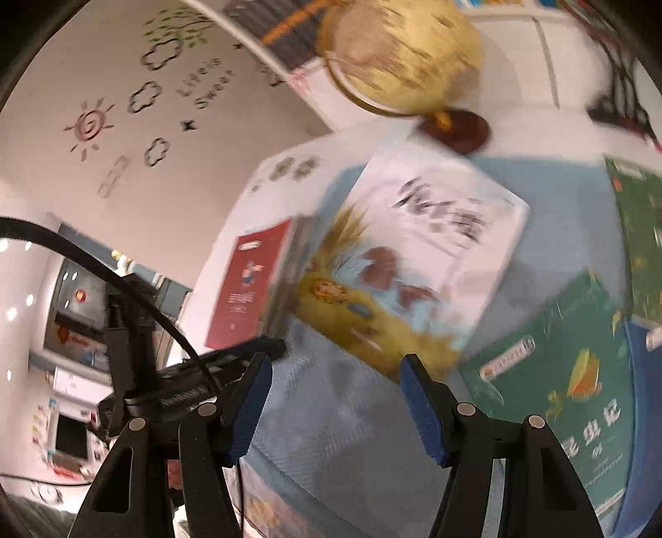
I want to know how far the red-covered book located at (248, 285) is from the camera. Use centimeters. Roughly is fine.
Approximately 37 cm
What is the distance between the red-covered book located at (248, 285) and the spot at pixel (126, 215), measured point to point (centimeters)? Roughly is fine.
Approximately 124 cm
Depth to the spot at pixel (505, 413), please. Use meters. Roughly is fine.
Approximately 0.15 m
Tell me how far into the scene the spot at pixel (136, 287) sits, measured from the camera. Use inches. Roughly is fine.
Approximately 5 in
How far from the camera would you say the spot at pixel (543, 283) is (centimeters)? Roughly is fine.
Approximately 17 cm
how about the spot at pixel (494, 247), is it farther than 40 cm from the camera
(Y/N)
N
